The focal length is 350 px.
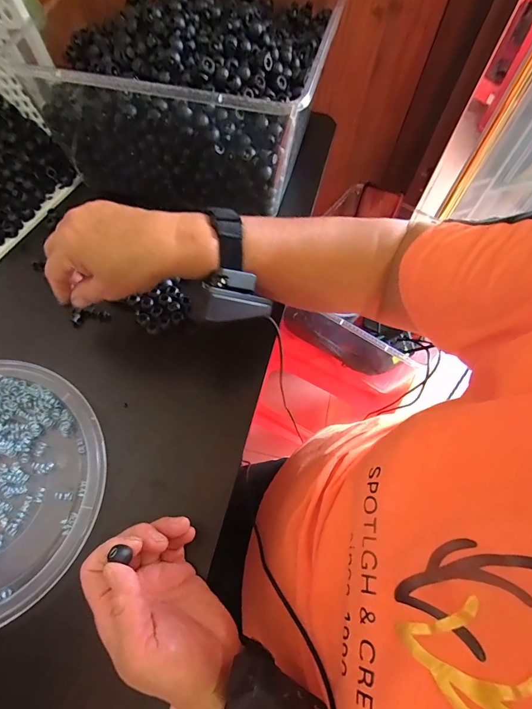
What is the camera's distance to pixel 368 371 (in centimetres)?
67.2

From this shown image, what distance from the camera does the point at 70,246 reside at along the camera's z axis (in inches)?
10.94

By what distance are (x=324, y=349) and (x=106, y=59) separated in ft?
1.631

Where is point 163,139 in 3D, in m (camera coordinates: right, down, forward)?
(-0.107, -0.212, 0.387)

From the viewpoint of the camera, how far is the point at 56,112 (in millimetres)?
391

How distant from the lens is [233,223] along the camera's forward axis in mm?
304

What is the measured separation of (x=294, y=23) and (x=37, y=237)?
1.323 feet

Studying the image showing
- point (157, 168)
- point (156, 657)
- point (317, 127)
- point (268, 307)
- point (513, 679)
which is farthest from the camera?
point (317, 127)

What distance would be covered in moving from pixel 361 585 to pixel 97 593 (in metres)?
0.172

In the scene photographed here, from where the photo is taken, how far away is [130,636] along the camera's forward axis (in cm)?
17.9

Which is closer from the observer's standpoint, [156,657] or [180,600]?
[156,657]

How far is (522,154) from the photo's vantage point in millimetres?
728

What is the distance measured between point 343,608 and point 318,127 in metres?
0.574

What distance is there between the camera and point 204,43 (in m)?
0.390

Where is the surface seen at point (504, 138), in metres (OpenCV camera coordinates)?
(0.390, -0.344, 0.678)

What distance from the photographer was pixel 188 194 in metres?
0.443

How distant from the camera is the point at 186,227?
29.4cm

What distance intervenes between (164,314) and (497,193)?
707mm

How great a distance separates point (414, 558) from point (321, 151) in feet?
1.664

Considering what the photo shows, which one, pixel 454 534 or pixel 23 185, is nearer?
pixel 454 534

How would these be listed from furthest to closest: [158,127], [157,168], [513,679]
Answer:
[157,168] > [158,127] > [513,679]

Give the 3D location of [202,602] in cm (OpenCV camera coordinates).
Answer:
(-4.7, 18.5, 23.2)
